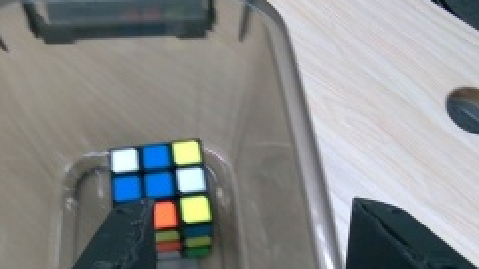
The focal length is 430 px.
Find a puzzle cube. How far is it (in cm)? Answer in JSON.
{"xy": [159, 173], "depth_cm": 24.9}
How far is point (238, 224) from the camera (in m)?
0.305
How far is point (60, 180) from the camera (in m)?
0.315
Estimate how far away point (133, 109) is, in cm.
29.4
